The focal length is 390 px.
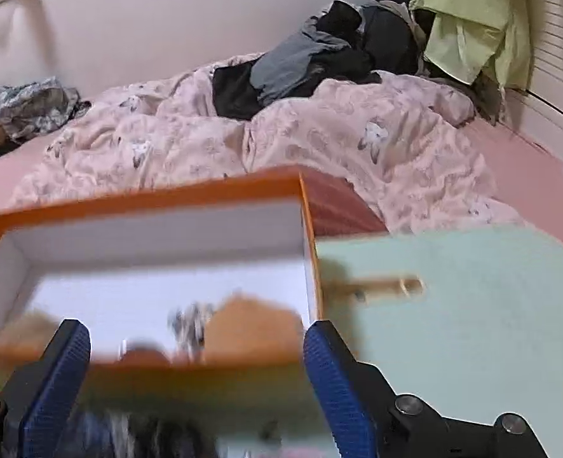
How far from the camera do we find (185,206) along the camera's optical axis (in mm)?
252

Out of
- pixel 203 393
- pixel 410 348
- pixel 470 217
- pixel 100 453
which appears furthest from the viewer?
pixel 470 217

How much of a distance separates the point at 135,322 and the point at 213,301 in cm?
5.4

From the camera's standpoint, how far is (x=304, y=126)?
64.1 centimetres

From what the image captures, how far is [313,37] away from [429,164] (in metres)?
0.62

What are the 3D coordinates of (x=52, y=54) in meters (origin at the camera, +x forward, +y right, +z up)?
(1.192, -0.836, 0.680)

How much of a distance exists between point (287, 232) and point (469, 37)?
0.90 m

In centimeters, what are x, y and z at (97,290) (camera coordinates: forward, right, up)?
(26.5, -13.5, -4.7)

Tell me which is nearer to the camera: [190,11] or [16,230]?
[16,230]

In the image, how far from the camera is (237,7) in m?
1.24

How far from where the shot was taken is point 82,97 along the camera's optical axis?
1319 mm

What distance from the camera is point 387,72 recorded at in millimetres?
1004

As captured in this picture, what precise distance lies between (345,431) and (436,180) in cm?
59.0

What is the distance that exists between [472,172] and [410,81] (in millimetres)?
407

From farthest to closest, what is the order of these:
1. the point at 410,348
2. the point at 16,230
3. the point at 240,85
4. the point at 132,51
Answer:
the point at 132,51 → the point at 240,85 → the point at 16,230 → the point at 410,348

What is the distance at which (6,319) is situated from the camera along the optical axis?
24.3cm

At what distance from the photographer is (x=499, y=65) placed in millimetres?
819

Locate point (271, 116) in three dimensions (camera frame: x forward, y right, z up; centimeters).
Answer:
(66.4, -1.3, 19.6)

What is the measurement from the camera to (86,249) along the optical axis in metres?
0.27

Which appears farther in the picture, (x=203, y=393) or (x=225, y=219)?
(x=225, y=219)

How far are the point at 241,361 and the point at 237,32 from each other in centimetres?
138.0

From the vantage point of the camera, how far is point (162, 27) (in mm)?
1232

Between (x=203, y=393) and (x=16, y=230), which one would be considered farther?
(x=16, y=230)
